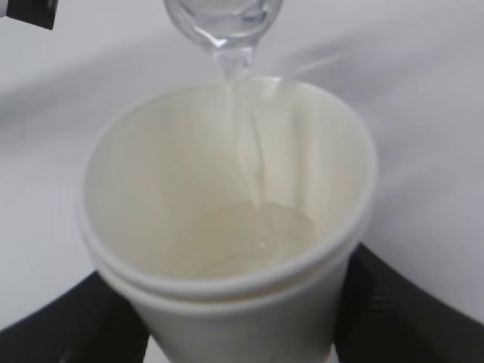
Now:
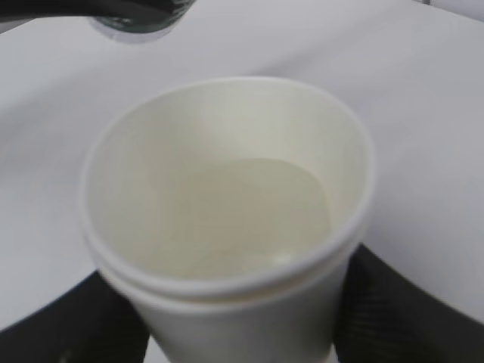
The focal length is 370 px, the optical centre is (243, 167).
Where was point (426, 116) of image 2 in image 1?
out of view
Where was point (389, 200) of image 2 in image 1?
[456, 207]
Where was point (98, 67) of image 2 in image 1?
[158, 39]
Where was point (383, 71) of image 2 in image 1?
[457, 72]
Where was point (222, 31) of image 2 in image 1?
[285, 15]
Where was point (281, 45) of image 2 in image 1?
[347, 35]
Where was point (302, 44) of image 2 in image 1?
[369, 36]
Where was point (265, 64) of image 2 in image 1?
[328, 53]
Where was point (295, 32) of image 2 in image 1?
[362, 22]
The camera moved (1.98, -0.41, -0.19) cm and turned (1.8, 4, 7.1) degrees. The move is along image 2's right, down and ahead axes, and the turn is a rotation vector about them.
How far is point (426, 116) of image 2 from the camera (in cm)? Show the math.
Same point in image 1: out of view, so can't triangulate
Estimated depth ≈ 24.9 cm
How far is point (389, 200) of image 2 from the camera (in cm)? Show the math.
Same point in image 1: (456, 207)
Lens distortion: small
With the camera's turn undone = (456, 207) rotated by (-1.8, -4, -7.1) degrees = (427, 193)
Disparity in x = 427 - 389 = 38 px
Pixels from centre = 427 - 243 = 184 px
Depth = (focal length · move right - pixels from centre · move ahead) / disparity = (370 · 1.98 - 184 · (-0.19)) / 38 = (732.6 - (-34.96)) / 38 = 767.56 / 38 = 20.2 cm
